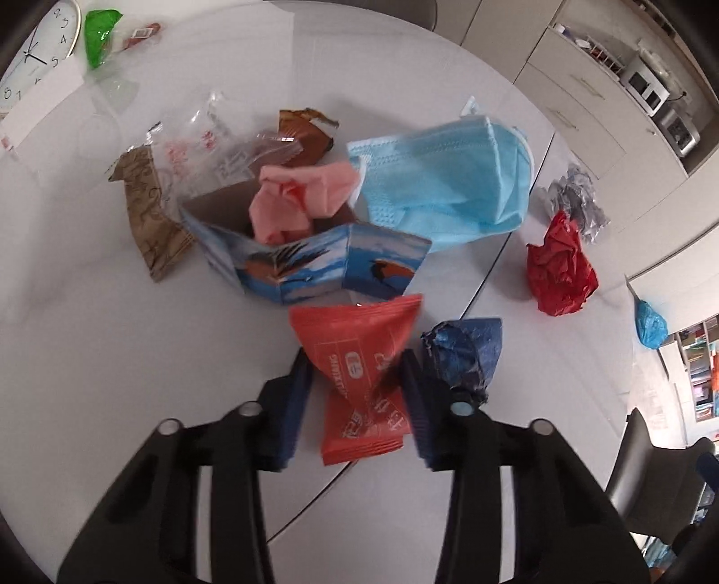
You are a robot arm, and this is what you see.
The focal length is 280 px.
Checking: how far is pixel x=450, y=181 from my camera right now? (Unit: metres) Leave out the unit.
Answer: 0.122
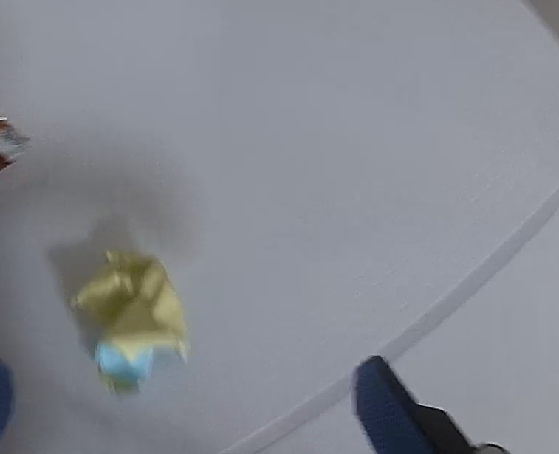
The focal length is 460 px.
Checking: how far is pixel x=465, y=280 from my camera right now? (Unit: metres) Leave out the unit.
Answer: 0.204
